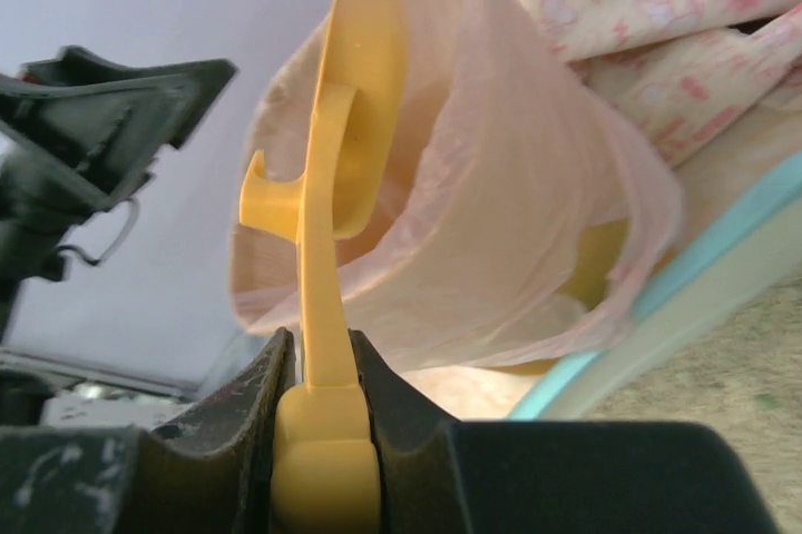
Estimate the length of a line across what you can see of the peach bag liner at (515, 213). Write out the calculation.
Physical size: about 18.3 cm
Opposite edges: (474, 365), (557, 61)
Size in the image = sqrt((557 - 474)^2 + (365 - 61)^2) = 315 px
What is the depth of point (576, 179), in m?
0.247
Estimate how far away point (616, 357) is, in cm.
33.4
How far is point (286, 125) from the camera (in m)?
0.422
